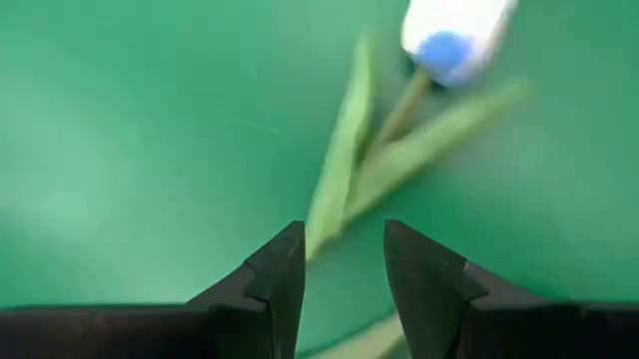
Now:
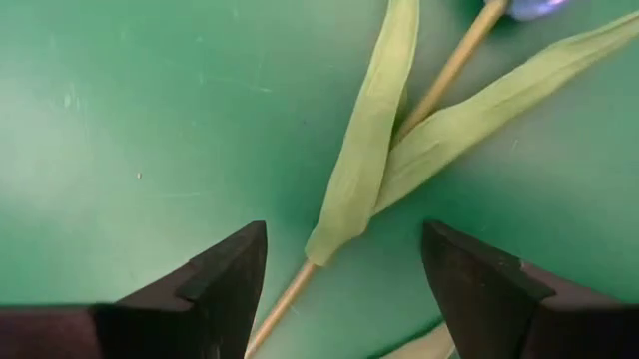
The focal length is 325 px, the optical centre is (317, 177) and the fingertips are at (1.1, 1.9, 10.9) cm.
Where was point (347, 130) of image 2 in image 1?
[326, 157]
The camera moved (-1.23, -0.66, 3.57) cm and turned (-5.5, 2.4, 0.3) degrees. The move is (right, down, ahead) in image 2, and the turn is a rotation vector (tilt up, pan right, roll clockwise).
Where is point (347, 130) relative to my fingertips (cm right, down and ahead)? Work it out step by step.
Match in image 1: (326, 157)
Lens distortion: small
With the camera's turn undone = (326, 157) rotated by (5.5, -2.4, -0.3) degrees = (312, 125)
Shift in x = 312 − 347 = -35 px
Pixels from centre = 312 − 317 = -5 px
Depth = (focal length × move right − pixels from centre × move ahead) / shift = (325 × (-1.23) − (-5) × 3.57) / (-35) = (-399.75 − (-17.85)) / (-35) = -381.9 / (-35) = 10.9 cm
Right of the camera = (x − centre x) × depth / focal length = (347 − 317) × 10.9 / 325 = 1.0 cm
Down from the camera = (y − centre y) × depth / focal length = (130 − 177) × 10.9 / 325 = -1.6 cm
From the fingertips = (right, down, depth) − fingertips = (1.0, -1.6, 10.9) − (1.1, 1.9, 10.9) = (-0.1, -3.5, 0.0) cm
Between the fingers? no
